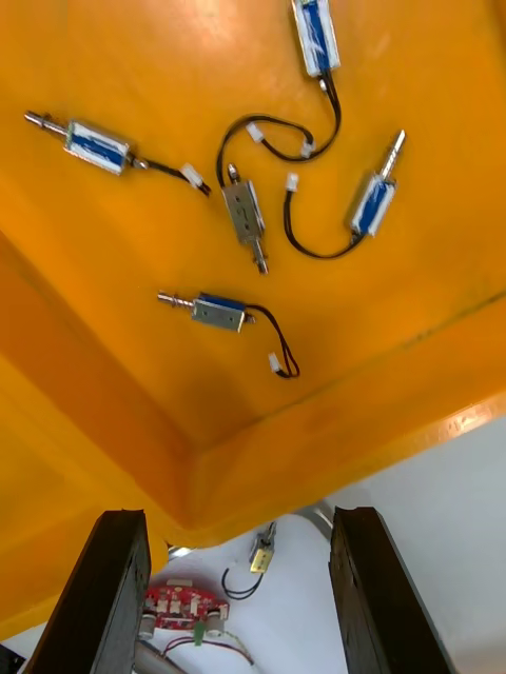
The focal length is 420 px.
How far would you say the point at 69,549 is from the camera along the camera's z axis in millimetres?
302

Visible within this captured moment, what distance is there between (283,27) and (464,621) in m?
0.53

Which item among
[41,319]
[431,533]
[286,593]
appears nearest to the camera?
[41,319]

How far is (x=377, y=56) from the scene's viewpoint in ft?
0.65

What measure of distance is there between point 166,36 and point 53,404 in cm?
18.5

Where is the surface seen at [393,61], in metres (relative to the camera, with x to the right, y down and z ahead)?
(0.073, -0.129, 0.199)

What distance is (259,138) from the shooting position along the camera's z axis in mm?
209

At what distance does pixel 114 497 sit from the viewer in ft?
0.76

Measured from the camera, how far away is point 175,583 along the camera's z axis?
1.136ft

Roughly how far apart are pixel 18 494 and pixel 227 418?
177mm

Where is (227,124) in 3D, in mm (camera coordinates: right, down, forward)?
(-8, -103, 209)

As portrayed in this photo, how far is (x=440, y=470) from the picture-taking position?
31.8 centimetres

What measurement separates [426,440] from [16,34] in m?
0.28

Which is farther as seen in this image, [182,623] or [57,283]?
[182,623]

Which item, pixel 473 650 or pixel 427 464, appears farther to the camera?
pixel 473 650

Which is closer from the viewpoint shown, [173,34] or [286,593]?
[173,34]

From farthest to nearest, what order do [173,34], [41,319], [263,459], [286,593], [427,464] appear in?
[286,593]
[427,464]
[263,459]
[41,319]
[173,34]

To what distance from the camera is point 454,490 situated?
327mm

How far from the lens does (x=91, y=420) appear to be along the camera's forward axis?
0.729 ft

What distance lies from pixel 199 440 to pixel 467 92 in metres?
0.26

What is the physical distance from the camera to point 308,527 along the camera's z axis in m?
0.34

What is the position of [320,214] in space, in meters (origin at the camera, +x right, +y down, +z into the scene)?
(0.043, -0.062, 0.229)

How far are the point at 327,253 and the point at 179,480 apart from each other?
0.17 m
